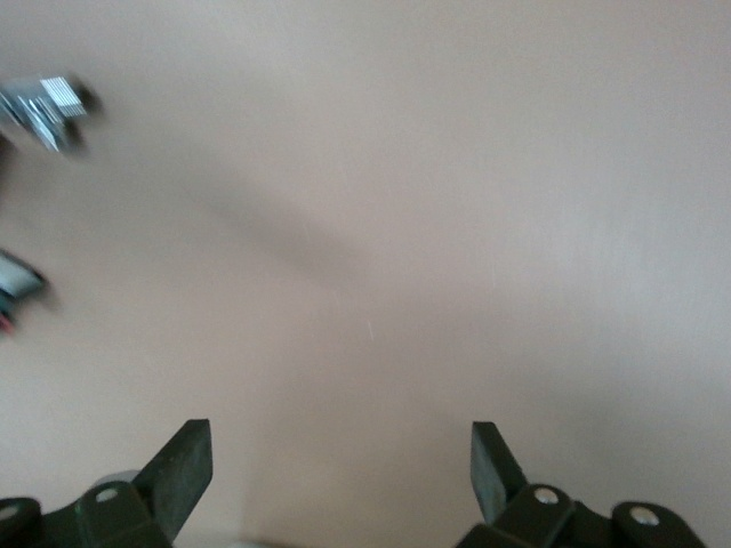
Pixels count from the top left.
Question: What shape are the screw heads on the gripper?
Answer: Round

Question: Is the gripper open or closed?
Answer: The gripper is open, with a wide gap between its two fingers.

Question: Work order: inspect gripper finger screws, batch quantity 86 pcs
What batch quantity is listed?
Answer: The listed batch quantity is 86 pcs.

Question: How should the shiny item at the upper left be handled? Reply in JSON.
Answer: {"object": "shiny silvery item at the upper left", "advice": "Move it fully into view first, then grasp it gently, as its contents are unclear"}

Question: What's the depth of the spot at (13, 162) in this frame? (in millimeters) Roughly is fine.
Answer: 308

